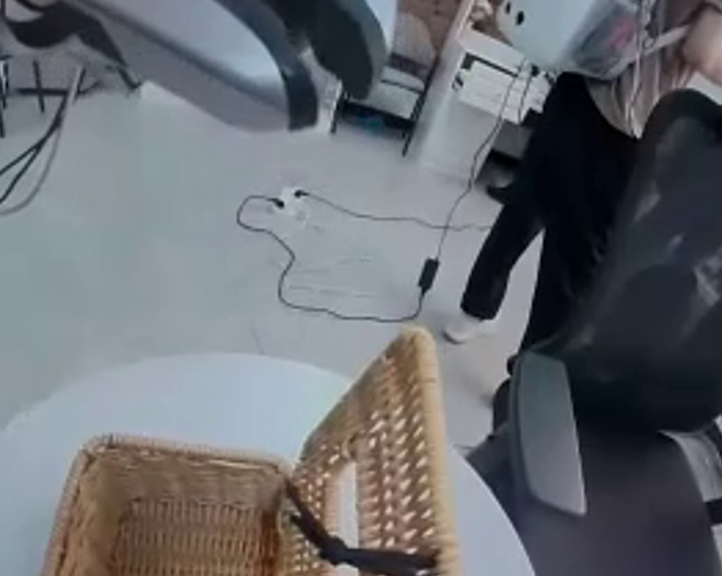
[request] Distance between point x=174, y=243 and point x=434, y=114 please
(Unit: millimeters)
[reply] About 1841 mm, straight-line.
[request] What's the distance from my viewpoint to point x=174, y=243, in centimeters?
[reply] 168.3 cm from the camera.
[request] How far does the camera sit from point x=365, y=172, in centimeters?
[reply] 258.8 cm.
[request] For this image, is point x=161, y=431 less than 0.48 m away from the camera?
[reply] Yes.
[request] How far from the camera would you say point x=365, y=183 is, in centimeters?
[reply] Maybe 246.2 cm.
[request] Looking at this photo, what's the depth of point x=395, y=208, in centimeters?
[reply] 232.4 cm or so.
